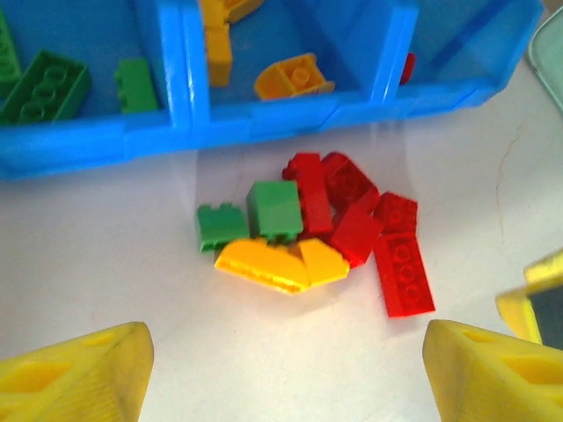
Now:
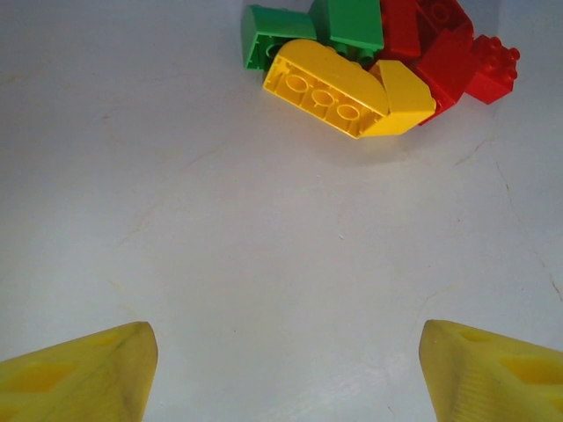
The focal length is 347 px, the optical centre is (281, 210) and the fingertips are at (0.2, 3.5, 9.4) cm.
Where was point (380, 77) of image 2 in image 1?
[301, 256]
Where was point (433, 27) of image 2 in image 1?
[344, 197]
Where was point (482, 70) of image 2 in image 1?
[387, 225]
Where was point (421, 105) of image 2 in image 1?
[336, 271]
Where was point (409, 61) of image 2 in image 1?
[325, 235]
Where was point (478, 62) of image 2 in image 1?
[379, 226]
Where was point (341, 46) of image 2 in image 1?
[270, 236]
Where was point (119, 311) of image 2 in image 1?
out of view
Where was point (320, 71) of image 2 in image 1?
[254, 263]
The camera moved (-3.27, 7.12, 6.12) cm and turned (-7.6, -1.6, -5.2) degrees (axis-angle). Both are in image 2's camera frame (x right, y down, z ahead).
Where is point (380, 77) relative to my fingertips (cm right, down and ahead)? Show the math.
Same point in image 1: (301, 256)
Lens distortion: small
With the camera's turn undone = (301, 256) rotated by (7.6, 1.6, 5.2) degrees = (308, 212)
Shift in y = 212 - 77 = 135 px
Pixels from centre = 212 - 210 = 2 px
Depth = (focal length · move down - pixels from centre · move ahead) / shift = (347 · 7.12 - 2 · 6.12) / 135 = (2470.64 - 12.24) / 135 = 2458.4 / 135 = 18.2 cm
Right of the camera = (x - centre x) · depth / focal length = (380 - 281) · 18.2 / 347 = 5.2 cm
Down from the camera = (y - centre y) · depth / focal length = (77 - 210) · 18.2 / 347 = -7.0 cm
From the fingertips = (right, down, depth) - fingertips = (5.2, -7.0, 18.2) - (0.2, 3.5, 9.4) = (5.0, -10.5, 8.8) cm
Between the fingers? no
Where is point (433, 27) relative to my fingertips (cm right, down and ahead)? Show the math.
Same point in image 1: (344, 197)
Lens distortion: small
With the camera's turn undone = (344, 197) rotated by (7.6, 1.6, 5.2) degrees = (358, 157)
Shift in y = 157 - 27 = 130 px
Pixels from centre = 157 - 210 = -53 px
Depth = (focal length · move down - pixels from centre · move ahead) / shift = (347 · 7.12 - (-53) · 6.12) / 130 = (2470.64 - (-324.36)) / 130 = 2795 / 130 = 21.5 cm
Right of the camera ≈ 9.5 cm
Down from the camera ≈ -11.5 cm
From the fingertips = (right, down, depth) - fingertips = (9.5, -11.5, 21.5) - (0.2, 3.5, 9.4) = (9.3, -15.0, 12.1) cm
Between the fingers? no
